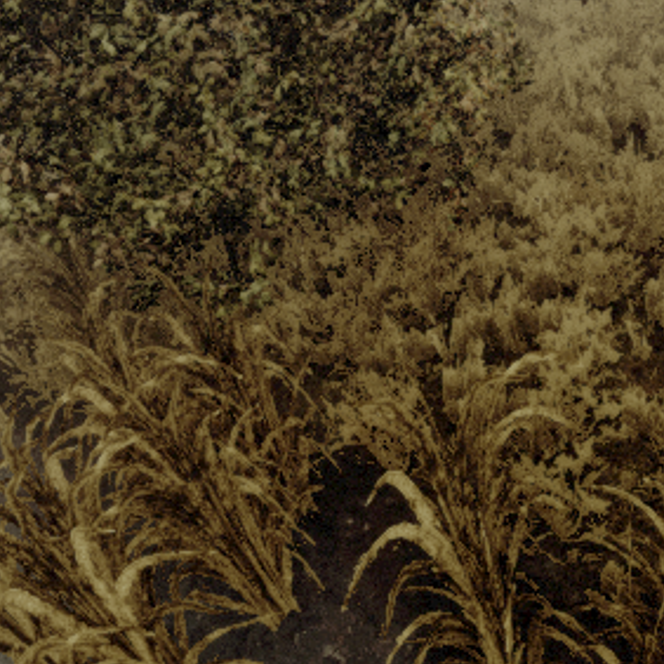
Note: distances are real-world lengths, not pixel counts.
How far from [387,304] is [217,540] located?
6.66ft

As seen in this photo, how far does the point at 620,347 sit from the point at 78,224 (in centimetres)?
357

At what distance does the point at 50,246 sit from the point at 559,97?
477 centimetres

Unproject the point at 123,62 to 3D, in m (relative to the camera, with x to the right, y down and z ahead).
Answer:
(-1.18, -1.54, 4.10)

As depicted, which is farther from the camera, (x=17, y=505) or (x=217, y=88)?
(x=217, y=88)

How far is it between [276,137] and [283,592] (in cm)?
321

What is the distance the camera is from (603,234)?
5041 mm

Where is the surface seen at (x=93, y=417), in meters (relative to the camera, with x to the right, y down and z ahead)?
(-1.19, 0.40, 3.89)

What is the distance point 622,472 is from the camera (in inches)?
163

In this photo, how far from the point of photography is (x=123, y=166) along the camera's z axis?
444cm

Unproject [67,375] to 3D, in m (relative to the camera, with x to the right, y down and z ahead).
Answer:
(-1.96, 0.28, 5.73)

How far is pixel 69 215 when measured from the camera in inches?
203

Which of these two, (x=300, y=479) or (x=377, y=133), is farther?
(x=377, y=133)

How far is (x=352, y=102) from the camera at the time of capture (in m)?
5.15

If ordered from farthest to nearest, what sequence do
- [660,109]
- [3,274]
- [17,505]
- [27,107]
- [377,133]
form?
[3,274]
[660,109]
[377,133]
[27,107]
[17,505]

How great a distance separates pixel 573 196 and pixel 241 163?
2.37 meters

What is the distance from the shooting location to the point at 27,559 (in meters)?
2.93

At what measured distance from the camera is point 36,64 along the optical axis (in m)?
4.11

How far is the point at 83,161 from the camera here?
14.9 feet

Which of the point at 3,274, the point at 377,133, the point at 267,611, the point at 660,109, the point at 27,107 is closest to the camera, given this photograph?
the point at 27,107

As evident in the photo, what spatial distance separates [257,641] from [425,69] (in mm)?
3503

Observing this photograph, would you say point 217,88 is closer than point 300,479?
No

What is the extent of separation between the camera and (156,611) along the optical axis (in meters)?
3.18
